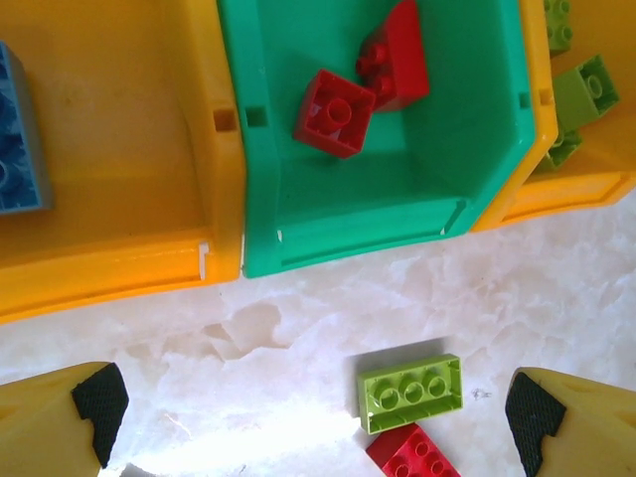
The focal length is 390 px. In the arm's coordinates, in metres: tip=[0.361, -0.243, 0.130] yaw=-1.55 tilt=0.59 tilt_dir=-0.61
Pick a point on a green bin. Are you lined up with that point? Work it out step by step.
Green bin: at (358, 224)
Spot straight below the gripper: (232, 310)
Error right in the picture ≈ 0.047 m
Error up in the picture ≈ 0.043 m
Picture right, in the arm's axes = (cos(yaw), sin(yaw)) = (cos(-1.55), sin(-1.55)) = (0.021, -1.000)
Picture up, in the arm's axes = (-sin(yaw), cos(yaw)) = (1.000, 0.021)
Move = error right * picture right + error up * picture up = 0.047 * (0.021, -1.000) + 0.043 * (1.000, 0.021) = (0.044, -0.046) m
Target = tip + move = (0.361, -0.243) + (0.044, -0.046) = (0.405, -0.289) m
Length of the move = sqrt(0.044^2 + (-0.046)^2) = 0.064 m
Lined up (within 0.02 m)? 0.064 >= 0.02, so no
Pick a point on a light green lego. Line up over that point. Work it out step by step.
Light green lego: at (409, 393)
Spot straight below the gripper: (232, 310)
Error right in the picture ≈ 0.103 m
Error up in the picture ≈ -0.053 m
Picture right, in the arm's axes = (cos(yaw), sin(yaw)) = (cos(-1.55), sin(-1.55)) = (0.021, -1.000)
Picture up, in the arm's axes = (-sin(yaw), cos(yaw)) = (1.000, 0.021)
Move = error right * picture right + error up * picture up = 0.103 * (0.021, -1.000) + (-0.053) * (1.000, 0.021) = (-0.051, -0.104) m
Target = tip + move = (0.361, -0.243) + (-0.051, -0.104) = (0.310, -0.347) m
Length of the move = sqrt((-0.051)^2 + (-0.104)^2) = 0.116 m
Already lined up (within 0.02 m)? 0.116 >= 0.02, so no
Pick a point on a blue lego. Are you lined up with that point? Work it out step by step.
Blue lego: at (20, 139)
Spot straight below the gripper: (232, 310)
Error right in the picture ≈ -0.088 m
Error up in the picture ≈ 0.077 m
Picture right, in the arm's axes = (cos(yaw), sin(yaw)) = (cos(-1.55), sin(-1.55)) = (0.021, -1.000)
Picture up, in the arm's axes = (-sin(yaw), cos(yaw)) = (1.000, 0.021)
Move = error right * picture right + error up * picture up = -0.088 * (0.021, -1.000) + 0.077 * (1.000, 0.021) = (0.075, 0.090) m
Target = tip + move = (0.361, -0.243) + (0.075, 0.090) = (0.436, -0.153) m
Length of the move = sqrt(0.075^2 + 0.090^2) = 0.117 m
Lined up (within 0.02 m)? 0.117 >= 0.02, so no
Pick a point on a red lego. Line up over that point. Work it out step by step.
Red lego: at (412, 456)
Spot straight below the gripper: (232, 310)
Error right in the picture ≈ 0.096 m
Error up in the picture ≈ -0.084 m
Picture right, in the arm's axes = (cos(yaw), sin(yaw)) = (cos(-1.55), sin(-1.55)) = (0.021, -1.000)
Picture up, in the arm's axes = (-sin(yaw), cos(yaw)) = (1.000, 0.021)
Move = error right * picture right + error up * picture up = 0.096 * (0.021, -1.000) + (-0.084) * (1.000, 0.021) = (-0.082, -0.098) m
Target = tip + move = (0.361, -0.243) + (-0.082, -0.098) = (0.279, -0.341) m
Length of the move = sqrt((-0.082)^2 + (-0.098)^2) = 0.128 m
Already lined up (within 0.02 m)? 0.128 >= 0.02, so no
